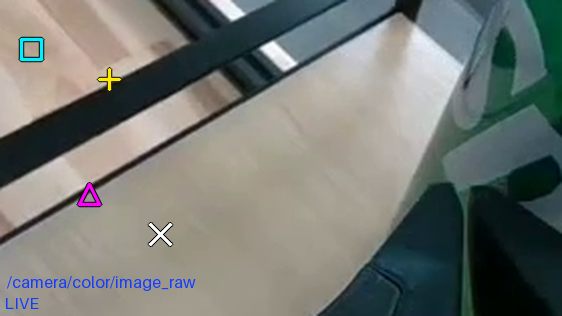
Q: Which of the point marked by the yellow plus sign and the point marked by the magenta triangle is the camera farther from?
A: The farther one is the point marked by the yellow plus sign.
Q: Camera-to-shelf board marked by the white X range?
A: Approximately 18.5 centimetres.
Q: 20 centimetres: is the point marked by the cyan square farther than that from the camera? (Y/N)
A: Y.
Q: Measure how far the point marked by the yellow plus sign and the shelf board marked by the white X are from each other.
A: My estimate is 22.9 centimetres.
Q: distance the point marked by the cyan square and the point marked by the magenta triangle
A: Roughly 24.2 centimetres.
